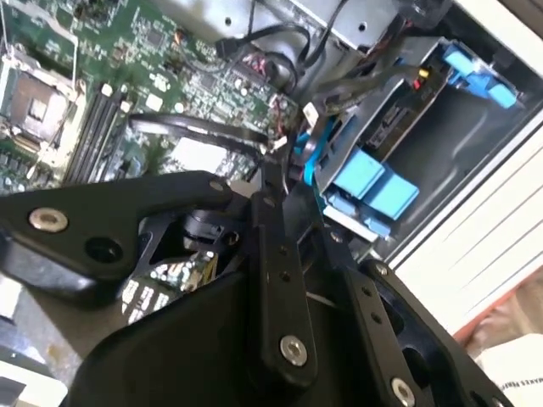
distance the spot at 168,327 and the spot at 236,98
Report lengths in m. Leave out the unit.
0.288

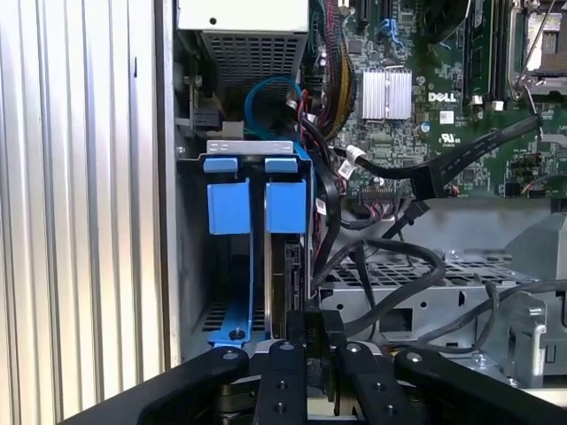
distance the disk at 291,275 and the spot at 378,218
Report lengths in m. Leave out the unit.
0.153

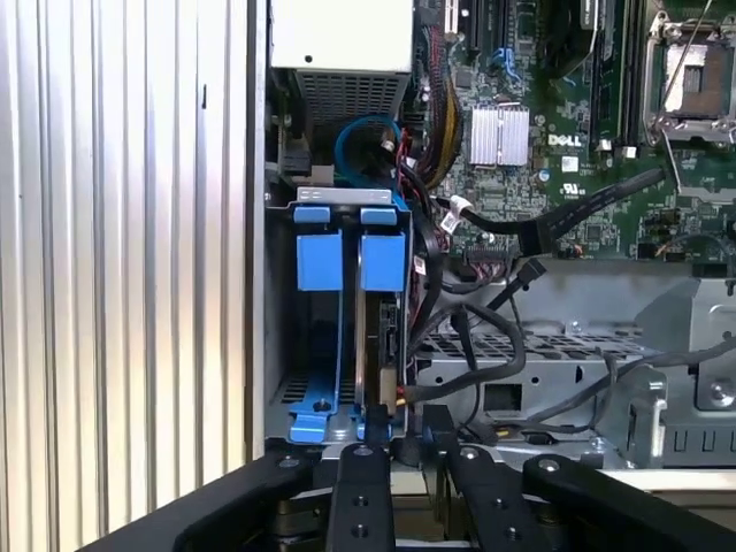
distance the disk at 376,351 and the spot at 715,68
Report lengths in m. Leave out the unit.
0.357

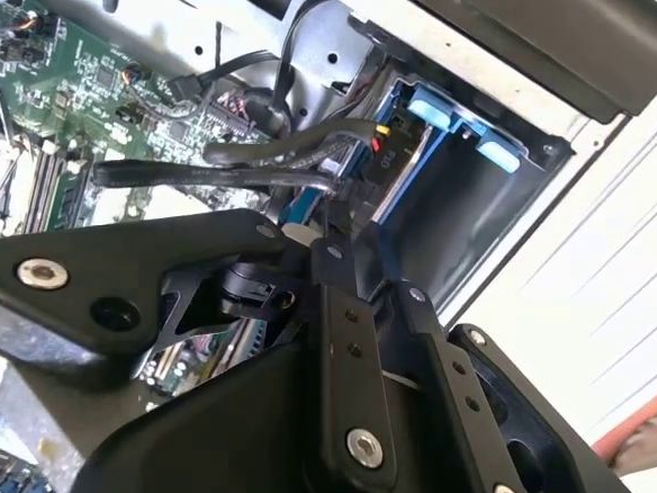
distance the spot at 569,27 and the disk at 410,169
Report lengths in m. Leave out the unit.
0.072

